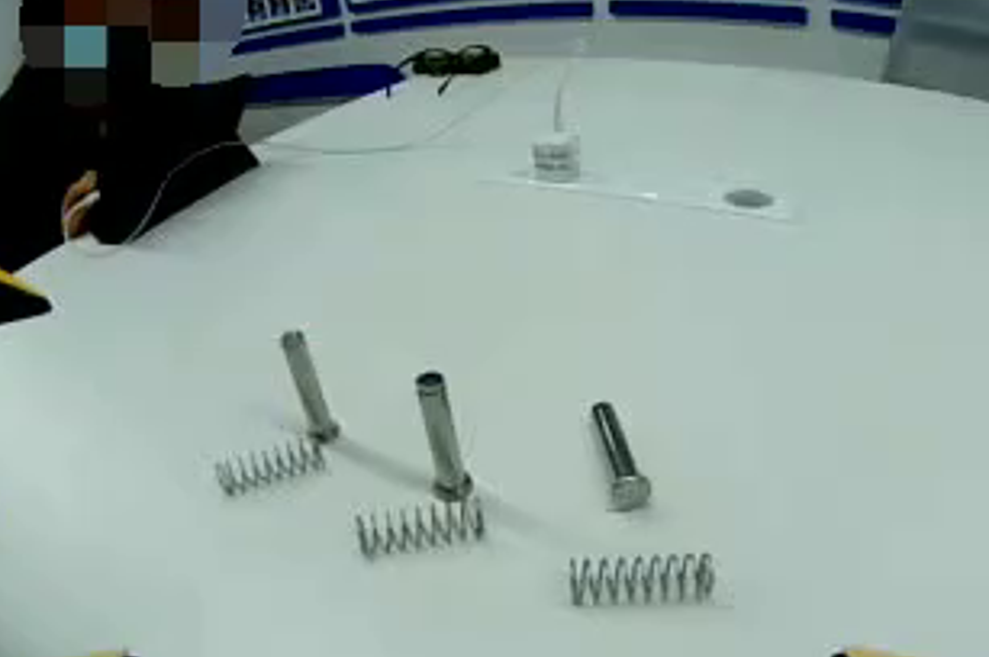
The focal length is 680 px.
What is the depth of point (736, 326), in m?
0.362
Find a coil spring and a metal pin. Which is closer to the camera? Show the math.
Coil spring: at (407, 529), depth ≈ 26.7 cm
Metal pin: at (294, 339), depth ≈ 30.1 cm
Comparison: 26.7 < 30.1
Closer: coil spring
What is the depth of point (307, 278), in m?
0.489
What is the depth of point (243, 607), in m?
0.243
